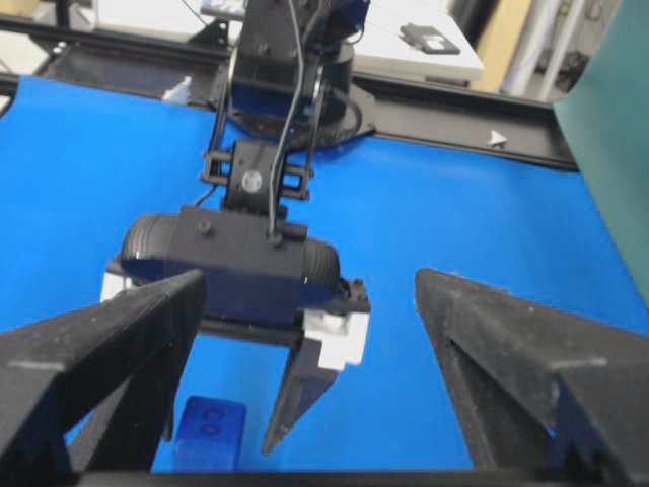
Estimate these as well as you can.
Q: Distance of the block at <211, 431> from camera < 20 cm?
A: no
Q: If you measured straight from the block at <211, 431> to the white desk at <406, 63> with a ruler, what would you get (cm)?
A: 91.5 cm or so.
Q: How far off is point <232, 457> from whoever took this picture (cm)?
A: Around 36.6 cm.
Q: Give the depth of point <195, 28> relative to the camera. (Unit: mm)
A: Approximately 1044 mm.
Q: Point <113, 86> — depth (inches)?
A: 30.8 in or so.
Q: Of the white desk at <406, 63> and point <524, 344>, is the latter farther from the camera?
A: no
